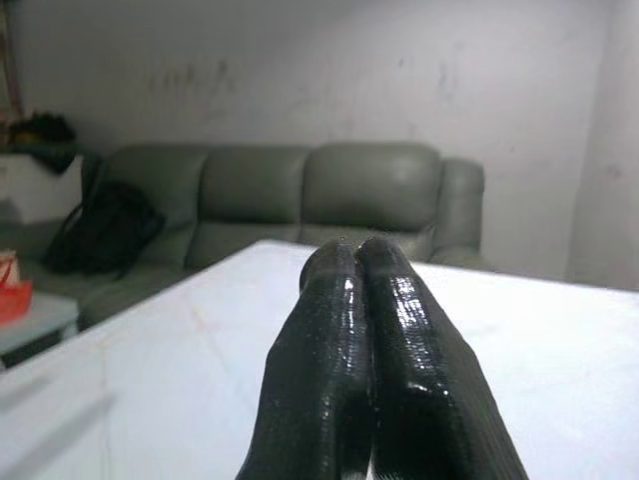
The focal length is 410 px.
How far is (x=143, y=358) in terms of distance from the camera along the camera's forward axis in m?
0.425

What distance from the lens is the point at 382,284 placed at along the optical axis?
76 mm

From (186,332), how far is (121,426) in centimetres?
15.8

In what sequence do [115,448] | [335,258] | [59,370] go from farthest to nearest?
[59,370] > [115,448] > [335,258]

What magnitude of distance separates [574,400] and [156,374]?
0.392 metres

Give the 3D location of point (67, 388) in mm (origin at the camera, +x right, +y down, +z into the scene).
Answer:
(-230, 140, 374)

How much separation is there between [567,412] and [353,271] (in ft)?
1.239

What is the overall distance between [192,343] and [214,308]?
0.305 ft

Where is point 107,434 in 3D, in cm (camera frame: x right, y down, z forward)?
(-16.4, 15.5, 31.7)

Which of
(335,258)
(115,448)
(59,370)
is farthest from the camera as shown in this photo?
(59,370)

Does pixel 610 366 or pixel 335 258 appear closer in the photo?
pixel 335 258

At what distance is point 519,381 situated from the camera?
40.2 cm

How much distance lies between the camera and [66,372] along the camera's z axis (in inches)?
15.62

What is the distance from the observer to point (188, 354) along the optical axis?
17.03 inches

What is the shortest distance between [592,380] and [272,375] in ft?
1.511

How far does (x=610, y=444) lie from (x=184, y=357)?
0.384 metres

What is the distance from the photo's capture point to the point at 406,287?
74 mm

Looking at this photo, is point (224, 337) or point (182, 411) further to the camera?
point (224, 337)

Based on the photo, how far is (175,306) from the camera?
1.812 ft

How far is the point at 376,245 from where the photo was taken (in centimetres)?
9.3

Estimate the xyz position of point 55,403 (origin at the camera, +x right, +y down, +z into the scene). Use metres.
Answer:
(-0.227, 0.145, 0.353)

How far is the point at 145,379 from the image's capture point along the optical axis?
0.387m

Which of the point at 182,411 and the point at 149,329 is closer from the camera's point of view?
the point at 182,411
